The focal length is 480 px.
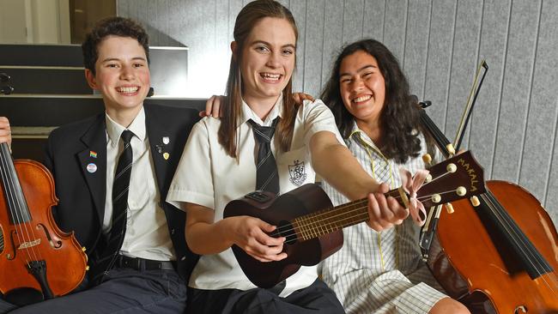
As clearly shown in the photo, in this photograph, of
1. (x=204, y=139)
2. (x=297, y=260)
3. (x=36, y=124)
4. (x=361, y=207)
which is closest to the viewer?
(x=361, y=207)

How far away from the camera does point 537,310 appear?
1142 mm

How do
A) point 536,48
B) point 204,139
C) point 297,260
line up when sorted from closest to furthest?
point 297,260, point 204,139, point 536,48

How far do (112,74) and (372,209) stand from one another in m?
0.94

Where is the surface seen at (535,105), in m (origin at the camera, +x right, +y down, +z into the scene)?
(0.98, -0.20, 1.83)

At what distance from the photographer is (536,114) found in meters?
1.84

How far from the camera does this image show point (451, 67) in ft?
6.95

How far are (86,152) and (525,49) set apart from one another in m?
1.62

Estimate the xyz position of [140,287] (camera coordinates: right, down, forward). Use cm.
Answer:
(-38, 36, 132)

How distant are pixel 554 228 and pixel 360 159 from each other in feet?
1.90

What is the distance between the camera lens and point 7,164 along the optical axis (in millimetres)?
1246

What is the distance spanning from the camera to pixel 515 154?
1923mm

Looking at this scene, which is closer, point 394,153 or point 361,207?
point 361,207

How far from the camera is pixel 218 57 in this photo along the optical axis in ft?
12.7

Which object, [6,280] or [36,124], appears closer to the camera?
[6,280]

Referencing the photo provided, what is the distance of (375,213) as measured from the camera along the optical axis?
2.81ft

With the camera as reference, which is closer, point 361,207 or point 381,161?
point 361,207

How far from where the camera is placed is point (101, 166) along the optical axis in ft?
4.63

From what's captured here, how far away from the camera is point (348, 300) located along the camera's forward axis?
1428 millimetres

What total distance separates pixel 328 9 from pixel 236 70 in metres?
1.64

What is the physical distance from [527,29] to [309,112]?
103 cm

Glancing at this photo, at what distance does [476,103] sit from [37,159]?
264 cm

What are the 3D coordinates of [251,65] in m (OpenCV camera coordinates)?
(-0.08, -0.25, 1.31)
